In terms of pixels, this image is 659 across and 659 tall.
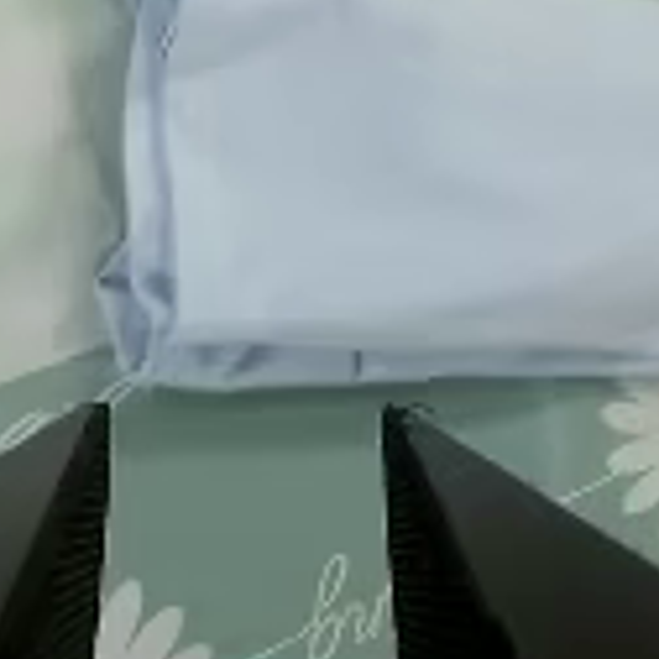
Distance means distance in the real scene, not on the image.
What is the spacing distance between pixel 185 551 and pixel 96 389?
0.068 meters

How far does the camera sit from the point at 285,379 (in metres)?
0.472

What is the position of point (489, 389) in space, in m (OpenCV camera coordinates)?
(0.065, 0.025, 0.522)

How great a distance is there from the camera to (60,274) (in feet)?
1.429

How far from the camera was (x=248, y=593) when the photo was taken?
0.470 meters

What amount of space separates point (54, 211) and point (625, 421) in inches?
10.52

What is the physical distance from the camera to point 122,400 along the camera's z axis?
44.6cm

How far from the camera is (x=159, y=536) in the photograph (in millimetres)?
453

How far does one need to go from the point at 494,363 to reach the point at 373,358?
56 mm

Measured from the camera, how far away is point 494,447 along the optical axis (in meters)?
0.523

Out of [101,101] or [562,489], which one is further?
[562,489]

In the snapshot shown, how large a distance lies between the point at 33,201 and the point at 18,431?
8.0 cm

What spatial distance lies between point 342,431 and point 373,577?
2.30 inches

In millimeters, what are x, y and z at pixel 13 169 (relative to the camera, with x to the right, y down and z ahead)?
(-109, -55, 428)

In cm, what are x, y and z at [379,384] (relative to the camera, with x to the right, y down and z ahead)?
(1.9, 2.1, 49.8)

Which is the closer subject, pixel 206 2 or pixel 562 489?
pixel 206 2

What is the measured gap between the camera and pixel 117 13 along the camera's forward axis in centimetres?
44.6

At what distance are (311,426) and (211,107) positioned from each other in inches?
5.04

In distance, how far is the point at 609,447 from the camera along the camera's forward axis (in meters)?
0.552

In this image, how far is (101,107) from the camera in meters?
0.444
